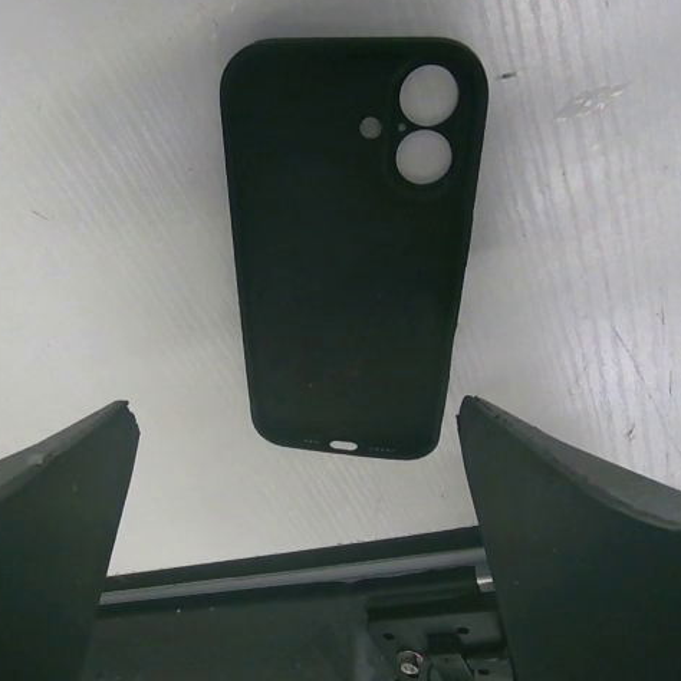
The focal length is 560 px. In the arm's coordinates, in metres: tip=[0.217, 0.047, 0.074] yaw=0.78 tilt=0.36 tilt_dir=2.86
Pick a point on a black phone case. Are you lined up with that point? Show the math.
Black phone case: pixel (352, 250)
Spot straight below the gripper: (328, 305)
Gap right in the picture ≈ 0.008 m
Gap up in the picture ≈ 0.021 m
Picture right, in the arm's axes = (cos(yaw), sin(yaw)) = (cos(0.78), sin(0.78)) = (0.711, 0.703)
Picture up, in the arm's axes = (-sin(yaw), cos(yaw)) = (-0.703, 0.711)
Move = gap right * picture right + gap up * picture up = 0.008 * (0.711, 0.703) + 0.021 * (-0.703, 0.711) = (-0.009, 0.021) m
Goal = tip + move = (0.217, 0.047) + (-0.009, 0.021) = (0.208, 0.068) m
Length of the move = sqrt((-0.009)^2 + 0.021^2) = 0.023 m
Lined up (within 0.02 m)? 0.023 >= 0.02, so no
